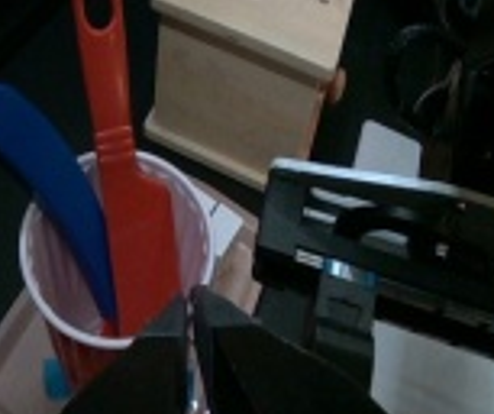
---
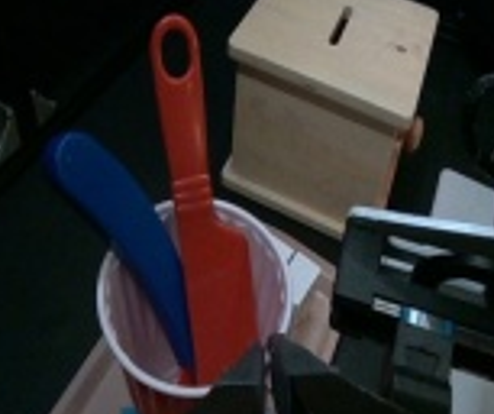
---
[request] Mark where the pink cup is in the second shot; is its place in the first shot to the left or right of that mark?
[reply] left
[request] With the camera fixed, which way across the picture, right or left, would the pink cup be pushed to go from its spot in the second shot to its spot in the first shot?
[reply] left
